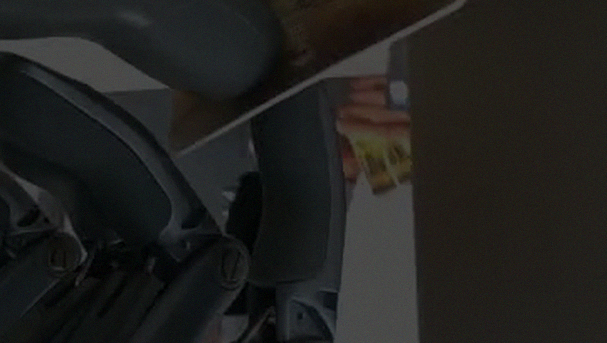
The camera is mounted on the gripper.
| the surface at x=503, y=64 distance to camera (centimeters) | 32.1 |
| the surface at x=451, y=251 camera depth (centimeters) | 27.6 |
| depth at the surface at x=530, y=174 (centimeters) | 29.1 |
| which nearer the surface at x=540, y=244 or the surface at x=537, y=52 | surface at x=540, y=244 |
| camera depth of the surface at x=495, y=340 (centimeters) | 25.5 |
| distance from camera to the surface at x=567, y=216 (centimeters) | 28.0 |
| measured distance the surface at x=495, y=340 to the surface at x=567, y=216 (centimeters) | 5.9 |
